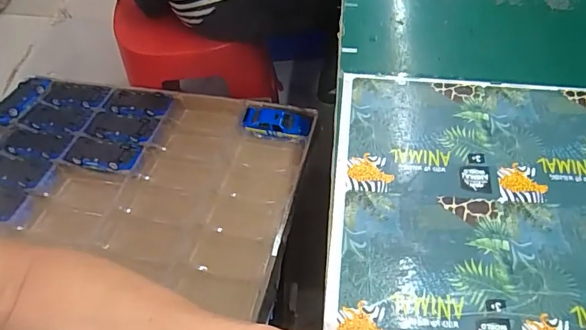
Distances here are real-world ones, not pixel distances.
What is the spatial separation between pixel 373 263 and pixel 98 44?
1.677 metres

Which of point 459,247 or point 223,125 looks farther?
point 223,125

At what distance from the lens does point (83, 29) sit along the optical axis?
1.725 m

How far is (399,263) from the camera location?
1.210 feet

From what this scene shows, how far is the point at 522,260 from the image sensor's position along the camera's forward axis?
14.18 inches

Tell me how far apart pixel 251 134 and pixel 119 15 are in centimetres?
37.1

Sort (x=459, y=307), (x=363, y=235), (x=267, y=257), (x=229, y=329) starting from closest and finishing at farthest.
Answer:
(x=229, y=329), (x=459, y=307), (x=363, y=235), (x=267, y=257)

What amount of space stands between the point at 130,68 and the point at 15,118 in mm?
247

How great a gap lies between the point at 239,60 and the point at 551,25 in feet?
1.954

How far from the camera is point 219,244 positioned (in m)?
0.753

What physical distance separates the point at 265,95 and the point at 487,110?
1.970ft

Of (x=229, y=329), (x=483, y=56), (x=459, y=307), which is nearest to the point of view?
(x=229, y=329)

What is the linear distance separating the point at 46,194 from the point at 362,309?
0.680 m

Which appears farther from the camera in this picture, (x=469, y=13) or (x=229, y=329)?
(x=469, y=13)

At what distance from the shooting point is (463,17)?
52.0 centimetres

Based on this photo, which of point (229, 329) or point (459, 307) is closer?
point (229, 329)

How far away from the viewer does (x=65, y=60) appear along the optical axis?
1774 millimetres

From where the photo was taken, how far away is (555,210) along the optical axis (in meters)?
0.380

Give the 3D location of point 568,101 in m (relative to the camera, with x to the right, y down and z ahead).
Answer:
(0.298, -0.068, 0.442)

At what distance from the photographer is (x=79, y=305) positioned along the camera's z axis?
1.053 feet

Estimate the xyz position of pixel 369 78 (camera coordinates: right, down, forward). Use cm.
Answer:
(8.5, -9.6, 47.4)

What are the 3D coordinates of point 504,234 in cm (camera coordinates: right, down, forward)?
(18.7, 6.2, 37.3)

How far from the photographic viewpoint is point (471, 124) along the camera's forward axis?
0.436 metres
